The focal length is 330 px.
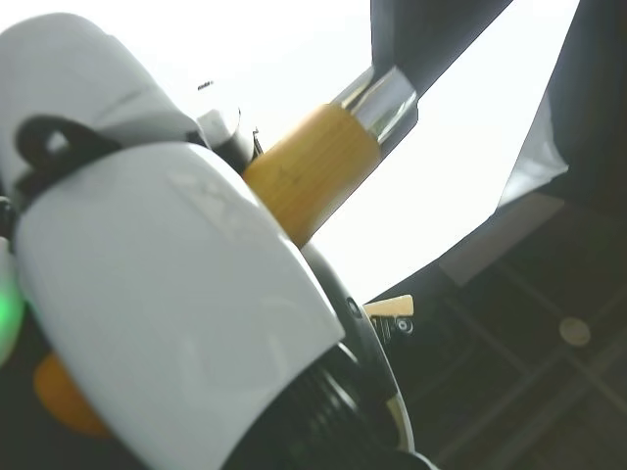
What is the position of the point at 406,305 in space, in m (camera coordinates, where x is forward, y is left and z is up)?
(0.351, -0.086, -0.045)

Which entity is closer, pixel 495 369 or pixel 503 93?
pixel 503 93

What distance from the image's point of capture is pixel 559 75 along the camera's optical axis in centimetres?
45.1

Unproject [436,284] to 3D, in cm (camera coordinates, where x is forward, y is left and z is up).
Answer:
(203.0, -68.8, -12.7)

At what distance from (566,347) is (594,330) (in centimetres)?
16.2

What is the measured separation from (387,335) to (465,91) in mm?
297

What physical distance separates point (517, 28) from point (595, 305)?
1925mm

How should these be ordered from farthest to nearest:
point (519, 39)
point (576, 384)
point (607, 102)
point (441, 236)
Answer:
1. point (576, 384)
2. point (441, 236)
3. point (607, 102)
4. point (519, 39)

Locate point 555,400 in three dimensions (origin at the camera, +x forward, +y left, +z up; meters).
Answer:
(1.659, -1.210, -0.721)

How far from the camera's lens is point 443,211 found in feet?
1.885

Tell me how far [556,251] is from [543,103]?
1.715 meters

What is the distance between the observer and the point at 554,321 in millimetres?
1773

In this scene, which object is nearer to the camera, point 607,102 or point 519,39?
point 519,39

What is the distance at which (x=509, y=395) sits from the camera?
1756 millimetres

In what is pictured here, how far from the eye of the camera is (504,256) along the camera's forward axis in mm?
1978

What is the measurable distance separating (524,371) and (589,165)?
153.0 centimetres

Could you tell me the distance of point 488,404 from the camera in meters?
1.784

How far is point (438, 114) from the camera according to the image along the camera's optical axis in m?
0.382

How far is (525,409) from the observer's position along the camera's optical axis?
1702mm

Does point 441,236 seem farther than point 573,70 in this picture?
Yes

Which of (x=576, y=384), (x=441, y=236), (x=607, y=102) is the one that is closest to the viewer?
(x=607, y=102)

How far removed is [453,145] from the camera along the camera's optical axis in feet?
1.452

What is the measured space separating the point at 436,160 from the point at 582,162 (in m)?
0.364
